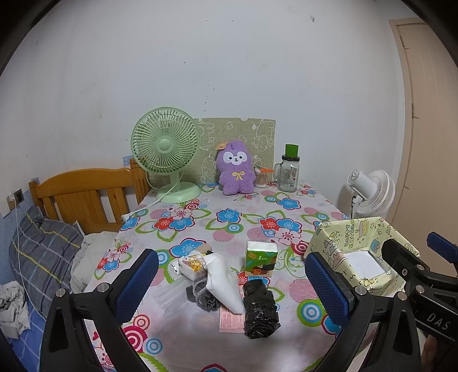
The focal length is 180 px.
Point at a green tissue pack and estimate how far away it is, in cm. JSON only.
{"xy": [261, 258], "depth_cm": 28.8}
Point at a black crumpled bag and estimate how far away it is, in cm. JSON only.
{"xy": [260, 306], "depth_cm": 22.0}
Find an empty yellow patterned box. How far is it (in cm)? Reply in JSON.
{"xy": [355, 232], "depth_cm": 30.8}
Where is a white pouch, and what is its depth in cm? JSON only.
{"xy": [223, 279], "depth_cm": 22.8}
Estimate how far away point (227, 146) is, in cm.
69.5
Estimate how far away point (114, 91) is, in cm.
54.7
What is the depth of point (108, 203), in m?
0.745
